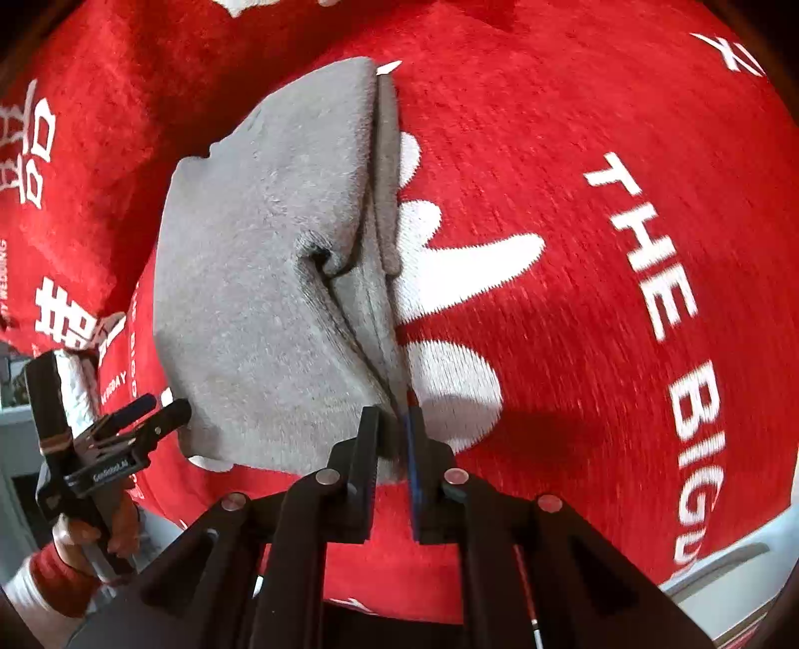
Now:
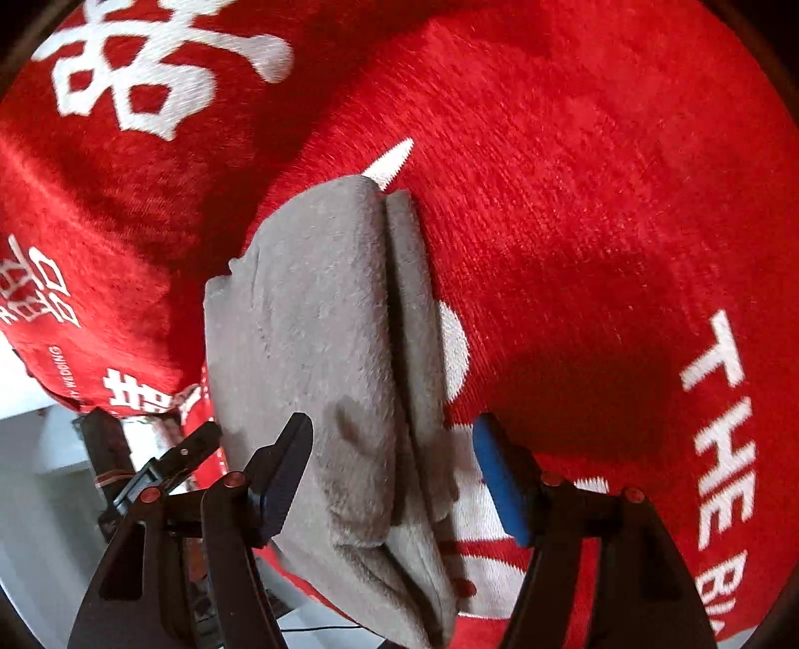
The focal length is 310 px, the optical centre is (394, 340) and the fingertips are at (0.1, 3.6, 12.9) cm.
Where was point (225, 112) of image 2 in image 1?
[282, 11]
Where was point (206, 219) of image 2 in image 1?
[218, 93]
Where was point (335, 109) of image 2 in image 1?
[351, 38]
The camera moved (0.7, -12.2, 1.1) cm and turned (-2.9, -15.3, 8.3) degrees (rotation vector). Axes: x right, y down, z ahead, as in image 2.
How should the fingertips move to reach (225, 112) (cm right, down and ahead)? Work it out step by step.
Match in image 1: (282, 11)
Lens distortion: too large to triangulate
Depth ~ 12.5 cm
Right of the camera ~ -10.0 cm
Down from the camera ~ -13.5 cm
Offset = (right, down, depth) - fingertips = (-10.0, -13.5, 12.5) - (0.1, 3.6, 12.9) = (-10.1, -17.1, -0.4) cm
Between the fingers? no
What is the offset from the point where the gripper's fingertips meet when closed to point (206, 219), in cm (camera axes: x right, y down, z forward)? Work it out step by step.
Match in image 1: (218, 93)
Lens distortion: too large to triangulate
Depth ~ 20.6 cm
Right of the camera ~ -15.4 cm
Down from the camera ~ -9.9 cm
Offset = (right, down, depth) - fingertips = (-15.4, -9.9, 20.6) - (0.1, 3.6, 12.9) = (-15.5, -13.5, 7.7) cm
Between the fingers? no
